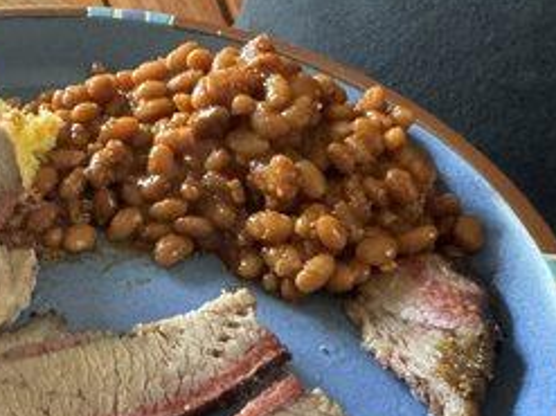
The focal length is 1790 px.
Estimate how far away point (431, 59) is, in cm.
59.5
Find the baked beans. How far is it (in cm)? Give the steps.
Pixel: (244, 172)
Endpoints: (59, 145), (478, 221)
Size in pixels = sqrt((478 - 59)^2 + (221 - 145)^2) = 426 px
Actual size: about 12.7 cm
Depth = focal length * actual size / size in pixels = 1790 * 12.7 / 426 = 53.4 cm
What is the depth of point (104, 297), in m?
0.528
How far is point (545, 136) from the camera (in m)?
0.572
